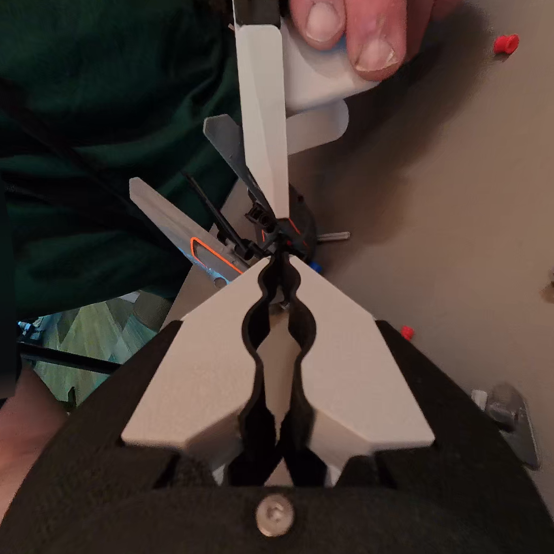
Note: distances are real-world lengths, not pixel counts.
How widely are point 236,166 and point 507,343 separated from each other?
0.426ft

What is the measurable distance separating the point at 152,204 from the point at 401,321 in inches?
5.50

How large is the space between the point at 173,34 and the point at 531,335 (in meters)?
0.313

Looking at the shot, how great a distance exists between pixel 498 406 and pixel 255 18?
0.495 feet

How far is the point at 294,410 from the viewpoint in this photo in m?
0.077

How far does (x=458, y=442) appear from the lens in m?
0.062

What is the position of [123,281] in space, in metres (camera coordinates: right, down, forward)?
(-0.148, 0.005, 0.315)

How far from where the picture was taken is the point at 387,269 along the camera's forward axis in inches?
6.49

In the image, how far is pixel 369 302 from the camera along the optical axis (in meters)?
0.164

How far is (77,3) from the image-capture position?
226mm

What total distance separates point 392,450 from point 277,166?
10.2cm

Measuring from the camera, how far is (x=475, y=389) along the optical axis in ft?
0.382

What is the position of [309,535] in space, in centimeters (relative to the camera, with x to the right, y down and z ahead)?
(0.5, 3.8, 4.6)

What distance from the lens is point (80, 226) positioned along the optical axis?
0.276m

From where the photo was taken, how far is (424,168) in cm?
17.4

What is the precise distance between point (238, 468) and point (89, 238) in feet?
0.715

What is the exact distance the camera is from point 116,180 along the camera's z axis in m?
0.276

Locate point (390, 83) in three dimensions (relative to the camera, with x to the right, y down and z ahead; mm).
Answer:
(75, -128, 223)
